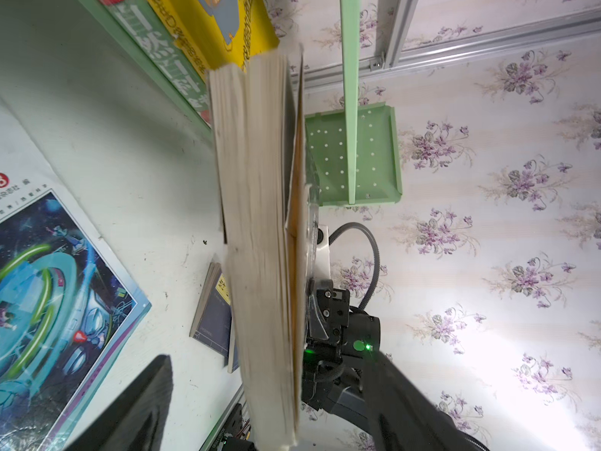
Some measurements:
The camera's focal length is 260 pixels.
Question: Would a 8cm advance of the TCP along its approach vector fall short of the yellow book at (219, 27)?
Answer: yes

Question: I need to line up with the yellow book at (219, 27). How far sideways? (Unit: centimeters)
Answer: It comes to 3.7cm to the left.

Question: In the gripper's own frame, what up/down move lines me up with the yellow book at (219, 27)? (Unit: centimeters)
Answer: The gripper should go 12.5cm up.

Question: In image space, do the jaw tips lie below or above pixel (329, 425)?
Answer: In the image, the jaw tips are above pixel (329, 425).

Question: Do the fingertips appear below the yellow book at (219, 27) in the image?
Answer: Yes.

